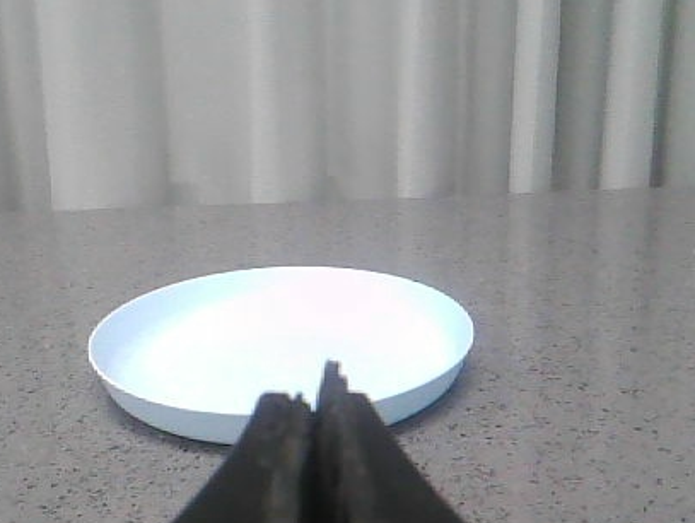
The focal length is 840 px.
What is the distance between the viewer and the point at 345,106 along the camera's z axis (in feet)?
2.47

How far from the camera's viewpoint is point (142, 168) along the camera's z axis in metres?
0.74

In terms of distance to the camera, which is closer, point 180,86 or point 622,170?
point 180,86

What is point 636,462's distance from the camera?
0.32 m

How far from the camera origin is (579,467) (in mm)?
320

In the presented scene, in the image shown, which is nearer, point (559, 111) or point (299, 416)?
point (299, 416)

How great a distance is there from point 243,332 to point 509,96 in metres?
0.41

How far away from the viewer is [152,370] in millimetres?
404

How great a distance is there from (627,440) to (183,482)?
17.5cm

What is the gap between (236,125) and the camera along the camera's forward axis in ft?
2.42

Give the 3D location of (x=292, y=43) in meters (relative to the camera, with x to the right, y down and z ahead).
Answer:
(-0.047, -0.186, 0.715)

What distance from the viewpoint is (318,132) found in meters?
0.75

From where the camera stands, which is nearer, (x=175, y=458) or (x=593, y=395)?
(x=175, y=458)

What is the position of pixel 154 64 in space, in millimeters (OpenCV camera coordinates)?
(-167, -171, 721)

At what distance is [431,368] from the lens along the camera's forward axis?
397mm

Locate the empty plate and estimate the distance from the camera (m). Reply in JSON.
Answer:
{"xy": [284, 344], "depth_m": 0.435}

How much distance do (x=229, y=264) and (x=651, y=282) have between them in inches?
10.80
